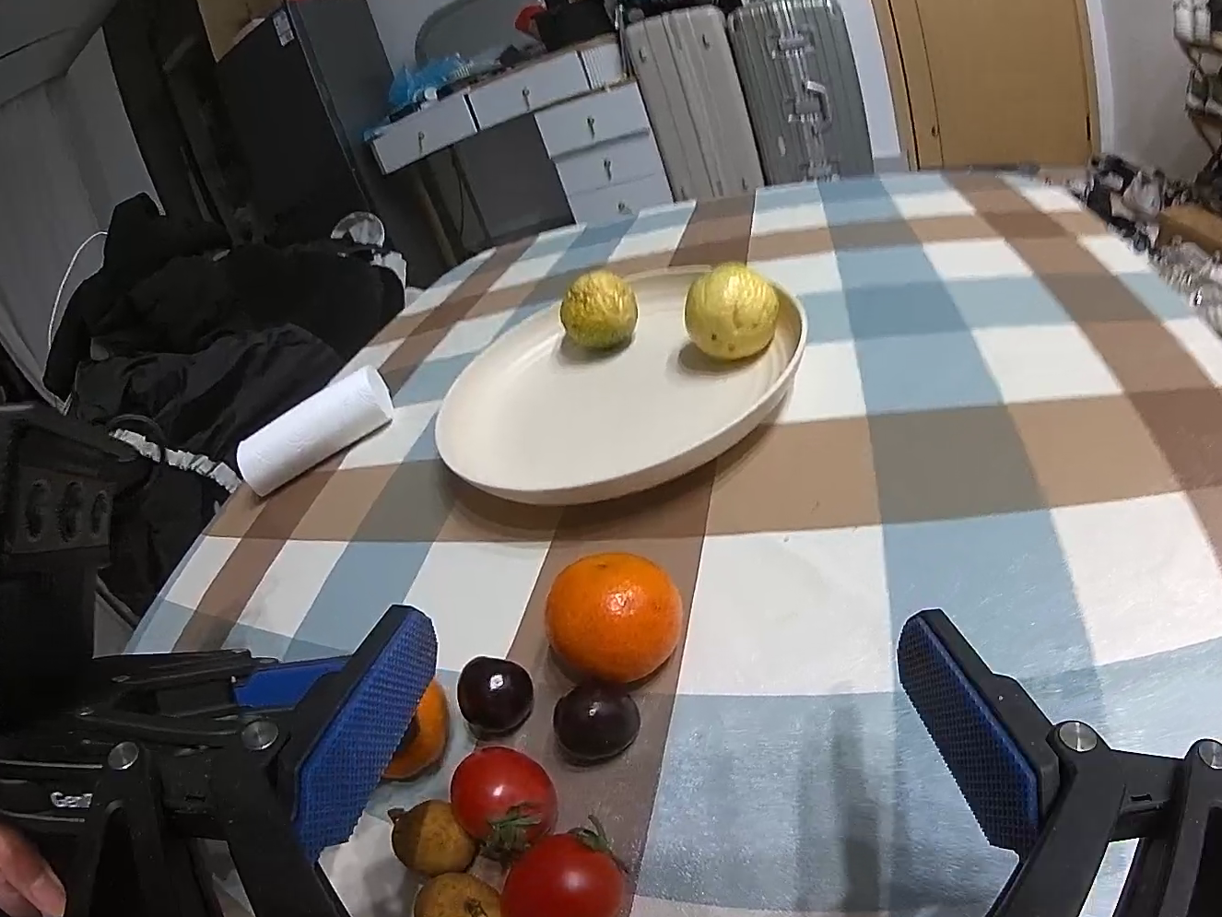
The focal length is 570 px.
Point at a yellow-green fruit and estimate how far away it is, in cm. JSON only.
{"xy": [729, 306], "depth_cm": 28.0}
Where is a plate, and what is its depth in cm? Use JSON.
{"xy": [545, 418], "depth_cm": 31.5}
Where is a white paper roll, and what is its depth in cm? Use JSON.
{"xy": [350, 406], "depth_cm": 35.2}
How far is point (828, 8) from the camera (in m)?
1.447
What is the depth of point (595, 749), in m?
0.152
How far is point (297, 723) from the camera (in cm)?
6.5
